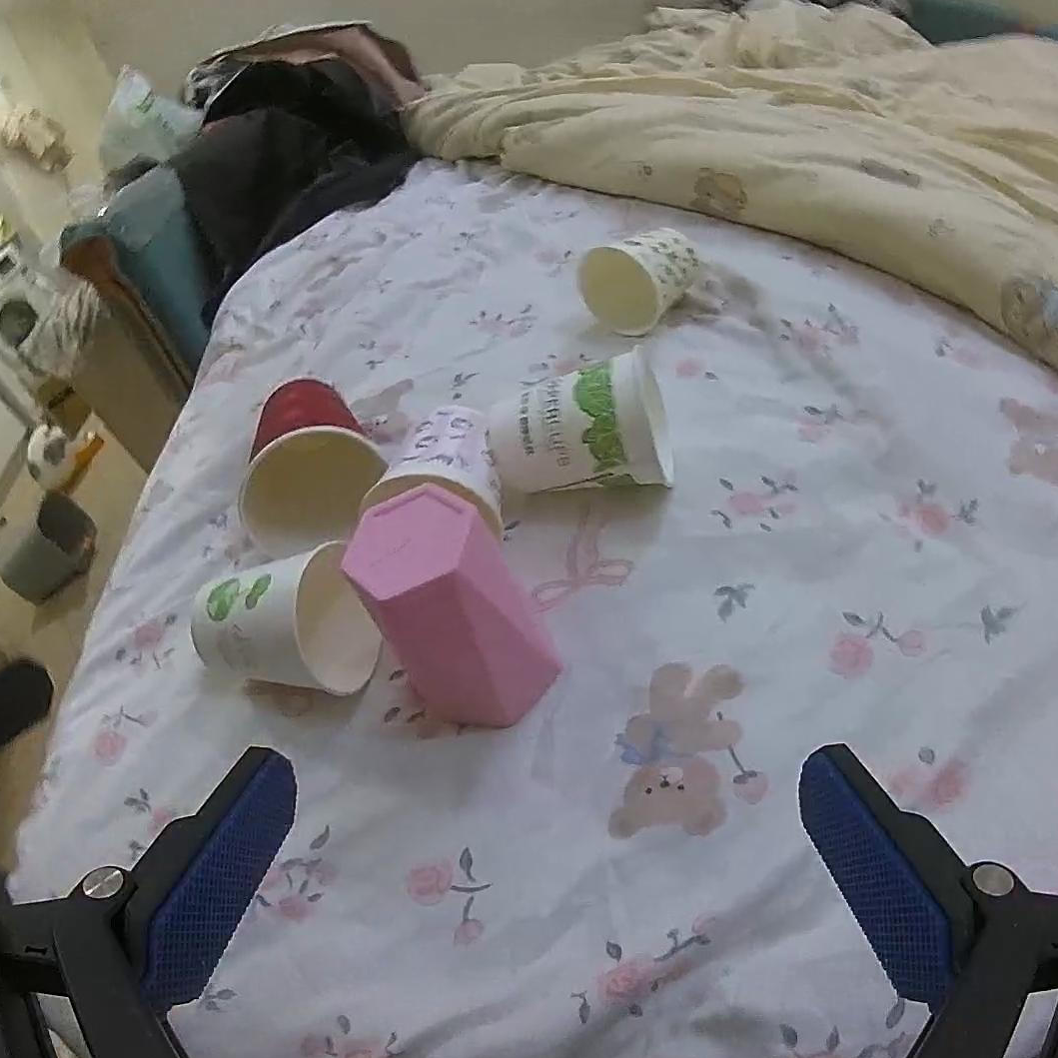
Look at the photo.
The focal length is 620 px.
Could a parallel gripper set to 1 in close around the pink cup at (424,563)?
No
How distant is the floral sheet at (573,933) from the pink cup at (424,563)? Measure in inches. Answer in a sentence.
The actual distance between the pink cup at (424,563) and the floral sheet at (573,933) is close to 5.7 in.
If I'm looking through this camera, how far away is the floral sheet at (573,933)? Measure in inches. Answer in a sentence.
From where the picture was taken, the floral sheet at (573,933) is about 7.8 in away.
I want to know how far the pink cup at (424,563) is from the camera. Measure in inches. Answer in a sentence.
The z-distance from the camera to the pink cup at (424,563) is 8.1 in.
